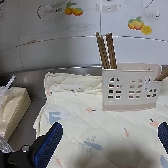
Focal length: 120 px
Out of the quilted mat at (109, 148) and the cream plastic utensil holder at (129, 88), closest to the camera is the quilted mat.
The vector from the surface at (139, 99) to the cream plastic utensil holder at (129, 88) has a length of 5.6 cm.
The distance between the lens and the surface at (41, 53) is 43.3 cm.
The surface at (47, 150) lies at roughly 8.2 cm from the camera.
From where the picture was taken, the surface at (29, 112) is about 40.5 cm away.
